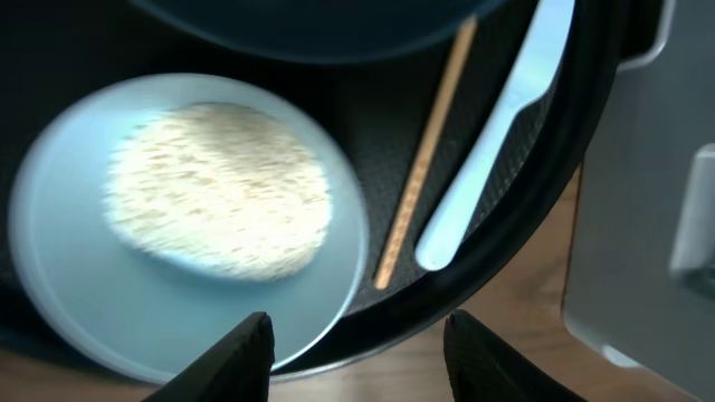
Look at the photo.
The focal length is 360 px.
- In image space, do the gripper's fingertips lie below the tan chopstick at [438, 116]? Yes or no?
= Yes.
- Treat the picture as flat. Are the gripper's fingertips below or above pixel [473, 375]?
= Above.
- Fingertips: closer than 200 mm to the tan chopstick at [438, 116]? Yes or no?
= Yes.
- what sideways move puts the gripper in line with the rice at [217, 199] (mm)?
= 65 to the left
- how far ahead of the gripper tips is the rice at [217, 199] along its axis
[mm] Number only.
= 79
